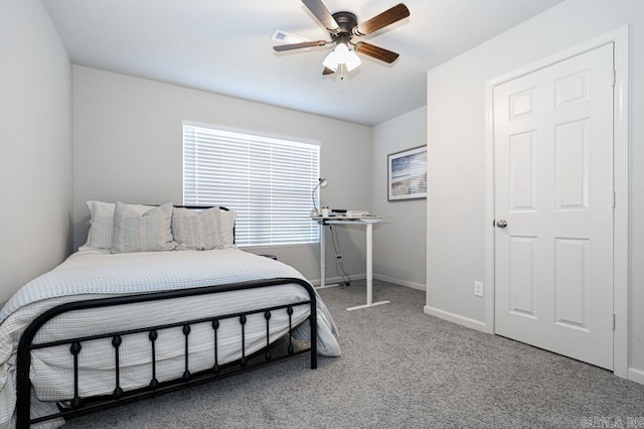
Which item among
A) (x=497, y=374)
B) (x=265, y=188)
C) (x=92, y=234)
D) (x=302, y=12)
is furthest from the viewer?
(x=265, y=188)

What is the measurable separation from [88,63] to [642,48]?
4183 mm

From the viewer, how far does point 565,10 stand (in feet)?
6.54

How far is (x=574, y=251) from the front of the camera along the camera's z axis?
6.44 ft

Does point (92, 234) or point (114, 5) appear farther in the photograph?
point (92, 234)

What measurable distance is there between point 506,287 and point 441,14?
209 cm

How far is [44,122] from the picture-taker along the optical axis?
6.64ft

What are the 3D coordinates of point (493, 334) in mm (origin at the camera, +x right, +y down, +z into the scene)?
(1373, 963, 2396)

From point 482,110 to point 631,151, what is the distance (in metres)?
1.04

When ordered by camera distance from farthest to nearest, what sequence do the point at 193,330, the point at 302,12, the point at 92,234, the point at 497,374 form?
the point at 92,234
the point at 302,12
the point at 497,374
the point at 193,330

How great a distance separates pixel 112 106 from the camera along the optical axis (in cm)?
298

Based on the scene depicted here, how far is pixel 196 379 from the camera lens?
1.53m

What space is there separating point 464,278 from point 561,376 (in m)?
0.98

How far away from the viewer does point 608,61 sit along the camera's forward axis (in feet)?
5.93

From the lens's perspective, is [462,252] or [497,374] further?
[462,252]

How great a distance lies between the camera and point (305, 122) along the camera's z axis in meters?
4.12

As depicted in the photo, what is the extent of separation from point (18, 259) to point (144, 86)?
7.16ft

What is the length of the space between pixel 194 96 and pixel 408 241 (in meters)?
3.21

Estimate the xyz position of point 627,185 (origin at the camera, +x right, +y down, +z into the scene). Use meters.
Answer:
(1.75, -0.16, 1.72)

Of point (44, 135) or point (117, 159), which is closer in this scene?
point (44, 135)

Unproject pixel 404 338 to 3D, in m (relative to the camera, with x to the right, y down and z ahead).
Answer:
(0.63, 0.96, 2.32)

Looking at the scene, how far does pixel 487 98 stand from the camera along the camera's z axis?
96.8 inches

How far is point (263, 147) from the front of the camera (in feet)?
12.6
